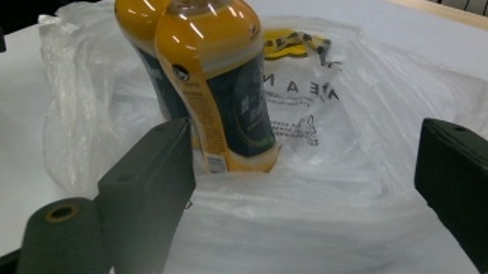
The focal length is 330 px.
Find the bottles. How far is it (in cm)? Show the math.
Position in the image: (213, 73)
Opposite edges: (160, 65), (262, 50)
Apparent size = sqrt((262 - 160)**2 + (65 - 50)**2) = 103 px
True size ~ 5.4 cm
Distance = focal length * true size / apparent size = 330 * 5.4 / 103 = 17.3 cm
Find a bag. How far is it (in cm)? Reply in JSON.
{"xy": [377, 110], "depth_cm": 26.1}
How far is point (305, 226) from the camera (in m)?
0.20
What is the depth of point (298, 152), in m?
0.25
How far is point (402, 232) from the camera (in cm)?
20.9
